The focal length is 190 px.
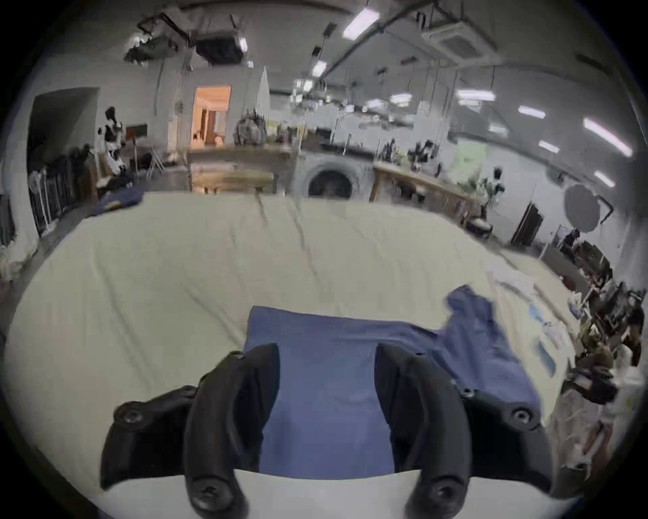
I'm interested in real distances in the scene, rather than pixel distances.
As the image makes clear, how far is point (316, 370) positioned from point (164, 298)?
28.0cm

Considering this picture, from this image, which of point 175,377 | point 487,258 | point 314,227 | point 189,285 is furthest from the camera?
point 487,258

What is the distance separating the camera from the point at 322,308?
0.339 metres

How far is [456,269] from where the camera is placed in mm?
580

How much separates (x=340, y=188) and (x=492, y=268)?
1173 millimetres

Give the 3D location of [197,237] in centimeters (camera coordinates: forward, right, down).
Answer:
(41.7, -32.0, -5.9)

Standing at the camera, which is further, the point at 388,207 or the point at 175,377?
the point at 388,207

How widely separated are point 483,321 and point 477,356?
0.540ft

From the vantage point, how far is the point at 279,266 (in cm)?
40.6

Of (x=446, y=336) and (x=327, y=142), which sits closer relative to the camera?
(x=446, y=336)

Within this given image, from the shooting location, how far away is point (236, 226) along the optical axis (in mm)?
501

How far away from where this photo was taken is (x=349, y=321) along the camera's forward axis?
0.323 meters

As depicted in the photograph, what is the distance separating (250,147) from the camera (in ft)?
3.739

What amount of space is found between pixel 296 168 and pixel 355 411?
54.28 inches

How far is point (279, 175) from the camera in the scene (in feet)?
4.897

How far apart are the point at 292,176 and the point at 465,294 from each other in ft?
4.309

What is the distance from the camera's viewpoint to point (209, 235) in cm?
43.3

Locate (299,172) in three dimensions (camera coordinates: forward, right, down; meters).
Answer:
(1.274, -0.176, -0.624)

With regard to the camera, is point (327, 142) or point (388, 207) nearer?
point (388, 207)

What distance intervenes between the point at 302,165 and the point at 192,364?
1322 mm

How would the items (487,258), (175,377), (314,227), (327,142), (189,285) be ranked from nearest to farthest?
(175,377) < (189,285) < (314,227) < (487,258) < (327,142)

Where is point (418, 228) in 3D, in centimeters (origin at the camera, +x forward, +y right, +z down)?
(82.6, 44.0, -14.8)

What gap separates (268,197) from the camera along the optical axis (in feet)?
2.422
